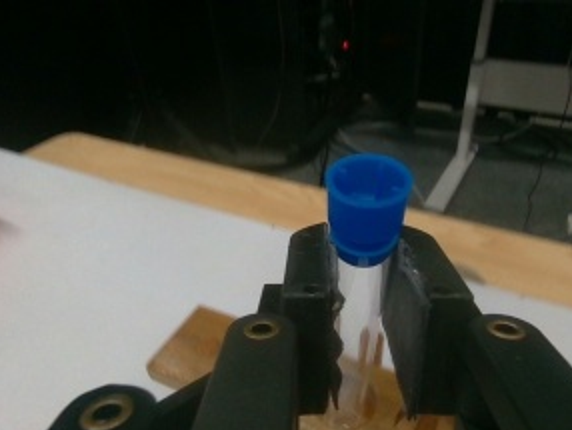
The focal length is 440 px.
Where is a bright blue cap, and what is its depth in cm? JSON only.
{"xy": [371, 181], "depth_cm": 7.6}
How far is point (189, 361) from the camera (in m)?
0.166
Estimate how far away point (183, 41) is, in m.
1.411
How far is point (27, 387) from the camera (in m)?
0.260
